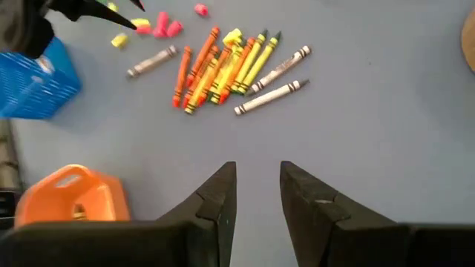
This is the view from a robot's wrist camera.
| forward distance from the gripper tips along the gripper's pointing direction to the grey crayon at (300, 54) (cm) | 19.3 |
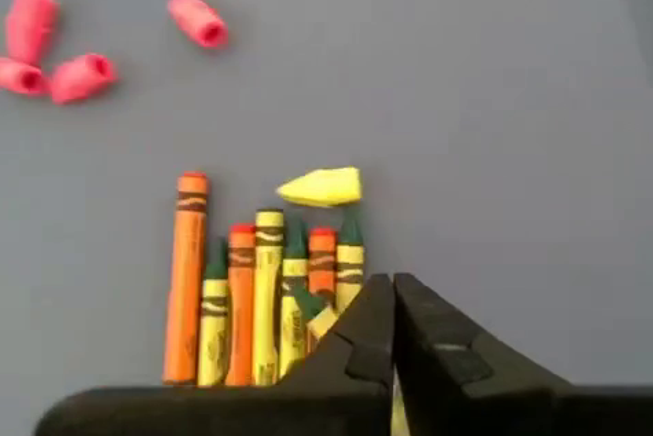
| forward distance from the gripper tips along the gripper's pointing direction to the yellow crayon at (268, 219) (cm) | 4.2 |
